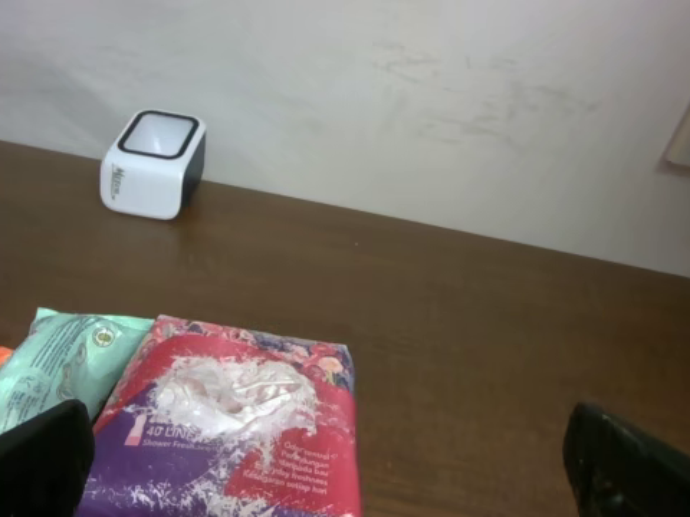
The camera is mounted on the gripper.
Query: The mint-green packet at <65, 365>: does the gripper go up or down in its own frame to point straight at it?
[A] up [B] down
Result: [B]
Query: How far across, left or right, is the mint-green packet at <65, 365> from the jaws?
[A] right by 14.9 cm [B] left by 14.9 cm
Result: [B]
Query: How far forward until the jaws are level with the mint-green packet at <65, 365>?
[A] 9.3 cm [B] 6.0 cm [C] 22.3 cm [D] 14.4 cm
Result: [D]
